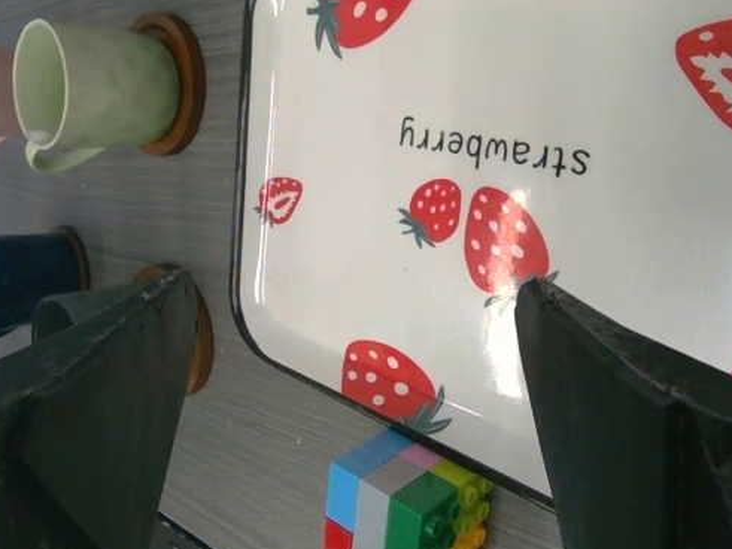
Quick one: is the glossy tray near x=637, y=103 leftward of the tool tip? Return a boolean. false
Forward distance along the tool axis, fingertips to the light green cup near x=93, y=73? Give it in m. 0.256 metres
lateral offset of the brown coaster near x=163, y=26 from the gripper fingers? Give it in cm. left: 14.9 centimetres
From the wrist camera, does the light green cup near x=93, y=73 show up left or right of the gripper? left
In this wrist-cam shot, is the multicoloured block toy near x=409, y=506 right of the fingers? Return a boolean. true
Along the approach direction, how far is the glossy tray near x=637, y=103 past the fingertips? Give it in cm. 12.7 centimetres
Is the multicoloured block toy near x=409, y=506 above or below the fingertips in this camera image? below
